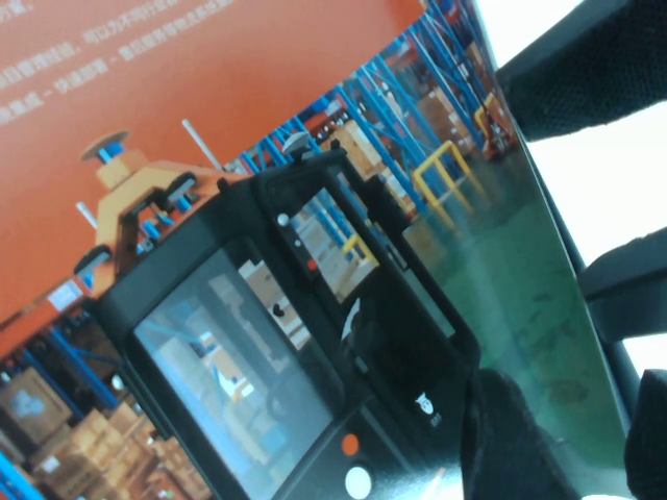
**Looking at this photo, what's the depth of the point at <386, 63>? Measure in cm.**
18.8

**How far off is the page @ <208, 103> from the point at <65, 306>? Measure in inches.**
2.4

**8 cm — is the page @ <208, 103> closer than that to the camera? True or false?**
False

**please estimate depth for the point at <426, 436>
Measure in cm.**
17.6

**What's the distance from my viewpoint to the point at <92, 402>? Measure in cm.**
13.1

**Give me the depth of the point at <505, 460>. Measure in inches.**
3.1

